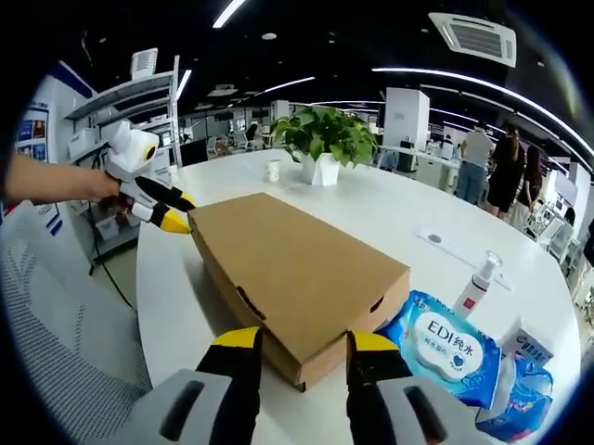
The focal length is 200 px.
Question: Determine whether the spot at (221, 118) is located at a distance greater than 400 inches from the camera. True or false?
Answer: False.

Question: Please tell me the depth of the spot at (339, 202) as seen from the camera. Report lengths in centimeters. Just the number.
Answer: 57.4

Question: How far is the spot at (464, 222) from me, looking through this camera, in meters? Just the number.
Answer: 0.508

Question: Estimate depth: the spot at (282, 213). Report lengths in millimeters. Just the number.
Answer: 262

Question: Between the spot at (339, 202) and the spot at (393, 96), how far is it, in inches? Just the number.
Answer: 219.2

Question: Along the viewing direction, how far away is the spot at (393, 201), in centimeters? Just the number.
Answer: 60.6

